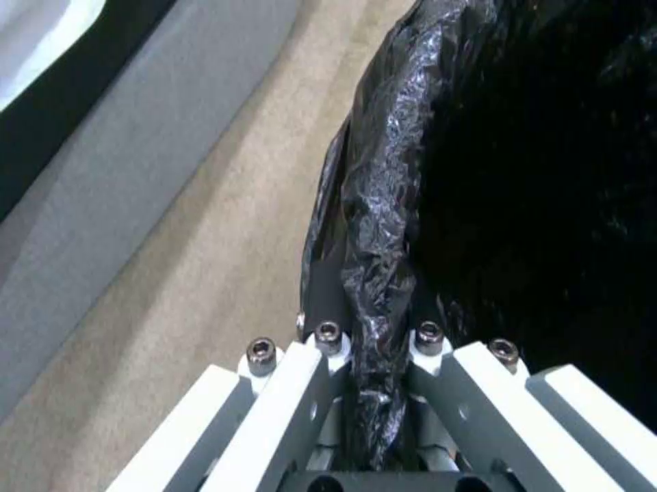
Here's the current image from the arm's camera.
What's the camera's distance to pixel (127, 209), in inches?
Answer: 18.0in
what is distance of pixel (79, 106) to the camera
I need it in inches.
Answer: 13.2in
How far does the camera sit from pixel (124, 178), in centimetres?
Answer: 43.4cm
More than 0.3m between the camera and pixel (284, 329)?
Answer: yes
